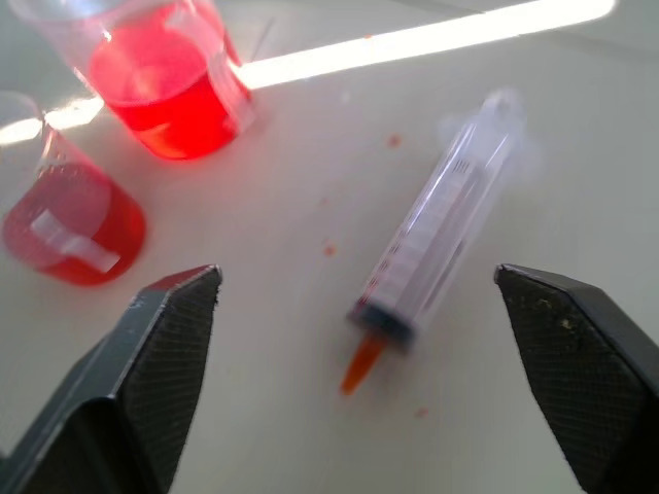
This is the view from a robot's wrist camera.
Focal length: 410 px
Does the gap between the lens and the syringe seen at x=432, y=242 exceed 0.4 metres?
nope
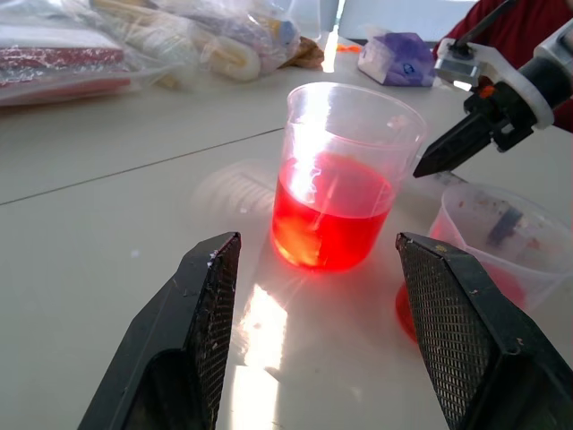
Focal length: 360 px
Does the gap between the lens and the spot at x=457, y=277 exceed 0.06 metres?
yep
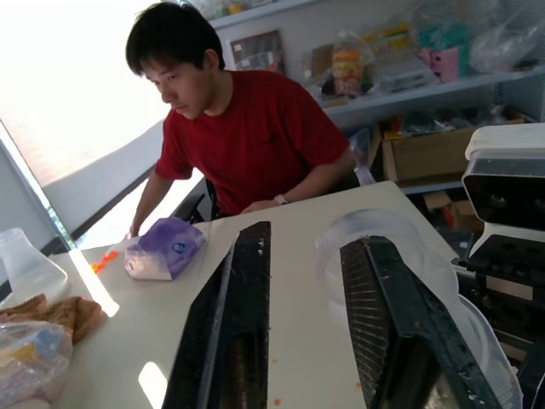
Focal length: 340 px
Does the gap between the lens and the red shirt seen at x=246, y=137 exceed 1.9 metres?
nope
